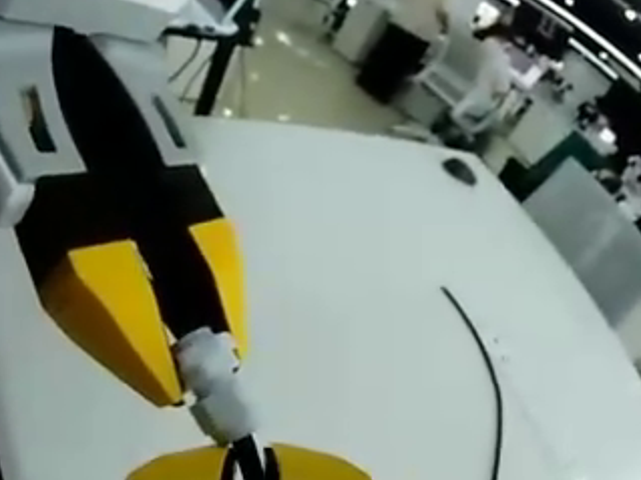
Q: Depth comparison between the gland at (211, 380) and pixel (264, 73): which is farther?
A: pixel (264, 73)
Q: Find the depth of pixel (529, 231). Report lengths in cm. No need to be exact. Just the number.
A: 101
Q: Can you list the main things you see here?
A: Gripper, white fitting, cables, table, office furniture
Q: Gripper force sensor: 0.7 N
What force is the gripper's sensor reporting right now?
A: 0.7 N
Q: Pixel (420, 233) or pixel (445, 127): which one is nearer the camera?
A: pixel (420, 233)
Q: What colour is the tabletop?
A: The tabletop is white.
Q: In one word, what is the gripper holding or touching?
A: Connector
